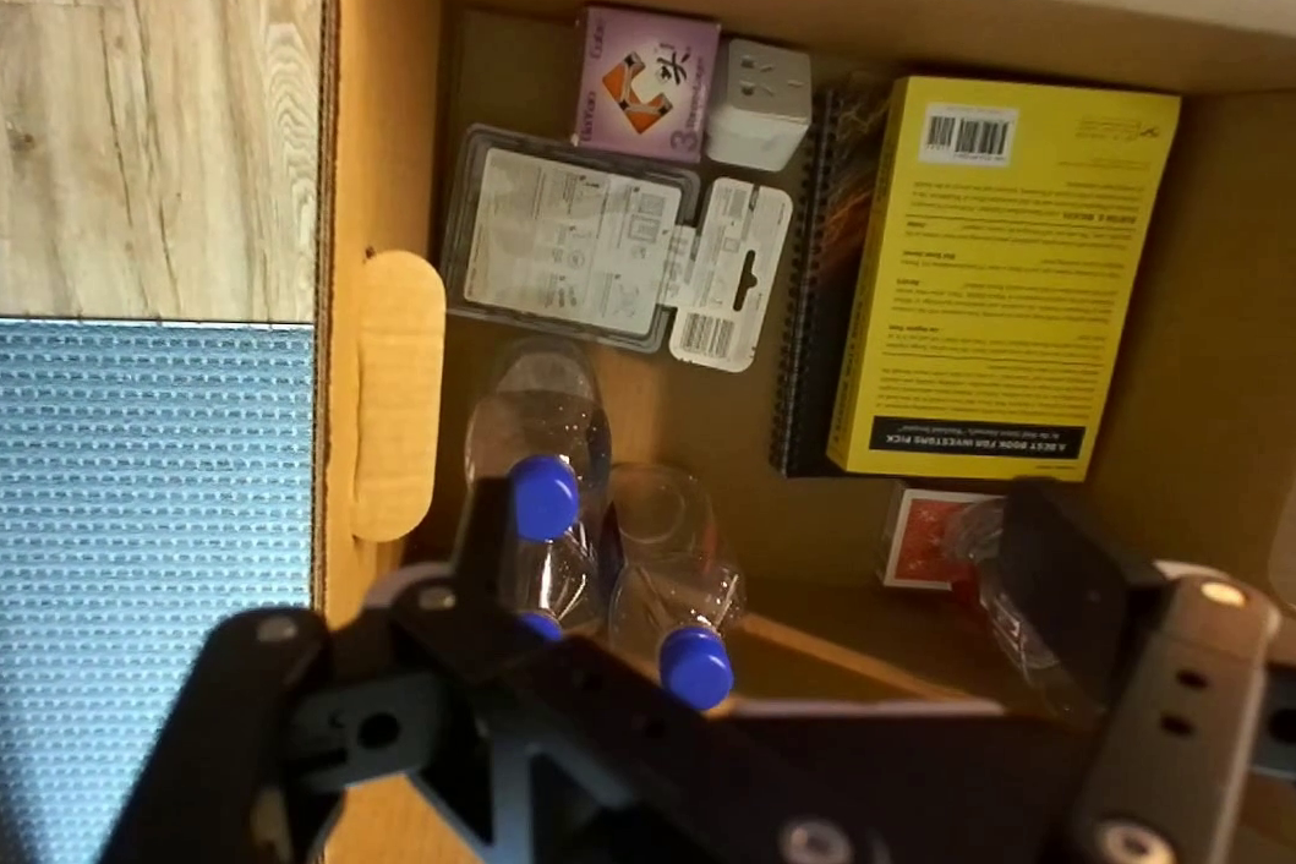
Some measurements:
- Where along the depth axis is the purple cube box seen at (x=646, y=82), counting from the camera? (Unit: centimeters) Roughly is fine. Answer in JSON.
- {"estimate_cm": 41}
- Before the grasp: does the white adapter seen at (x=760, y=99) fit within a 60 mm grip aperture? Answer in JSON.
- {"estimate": true}
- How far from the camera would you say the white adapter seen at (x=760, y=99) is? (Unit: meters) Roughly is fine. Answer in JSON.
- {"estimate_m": 0.42}
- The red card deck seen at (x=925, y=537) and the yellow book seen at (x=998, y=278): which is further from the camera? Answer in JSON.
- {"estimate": "red card deck"}
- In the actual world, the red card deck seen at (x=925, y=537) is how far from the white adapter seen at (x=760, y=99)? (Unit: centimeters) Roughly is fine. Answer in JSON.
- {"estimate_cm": 28}
